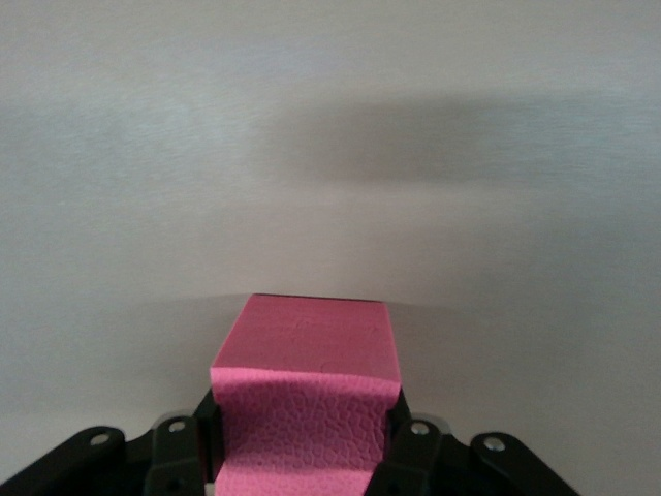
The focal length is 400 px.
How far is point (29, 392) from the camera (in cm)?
19.7
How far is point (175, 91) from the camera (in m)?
0.159
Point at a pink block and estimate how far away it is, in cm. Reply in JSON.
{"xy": [306, 382], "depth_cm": 12.8}
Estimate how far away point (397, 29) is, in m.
0.151
